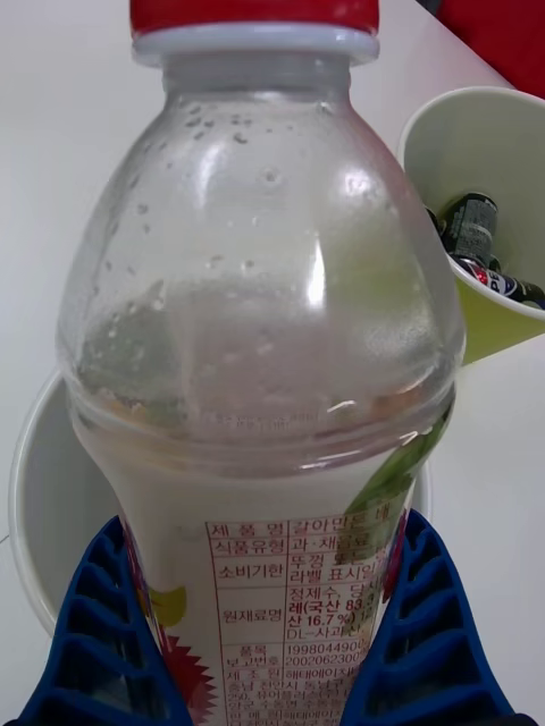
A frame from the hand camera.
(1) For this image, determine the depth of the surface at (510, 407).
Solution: 52.1 cm
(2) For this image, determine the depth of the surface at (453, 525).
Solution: 46.3 cm
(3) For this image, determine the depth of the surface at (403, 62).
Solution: 68.5 cm
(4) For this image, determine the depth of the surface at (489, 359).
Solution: 53.8 cm
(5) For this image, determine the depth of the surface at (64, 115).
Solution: 53.5 cm
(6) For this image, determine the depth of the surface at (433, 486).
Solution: 46.9 cm
